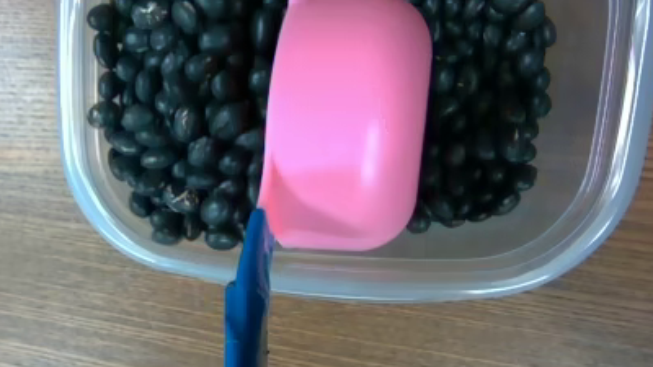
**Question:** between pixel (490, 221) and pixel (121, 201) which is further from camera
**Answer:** pixel (490, 221)

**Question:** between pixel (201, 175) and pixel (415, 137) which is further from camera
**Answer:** pixel (201, 175)

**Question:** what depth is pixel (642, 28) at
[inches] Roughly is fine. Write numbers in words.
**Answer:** six inches

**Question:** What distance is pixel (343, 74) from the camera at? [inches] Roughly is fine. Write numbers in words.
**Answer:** five inches

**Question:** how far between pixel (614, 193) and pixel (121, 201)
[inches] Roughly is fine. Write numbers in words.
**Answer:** five inches

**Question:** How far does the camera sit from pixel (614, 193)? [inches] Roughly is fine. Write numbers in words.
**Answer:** six inches

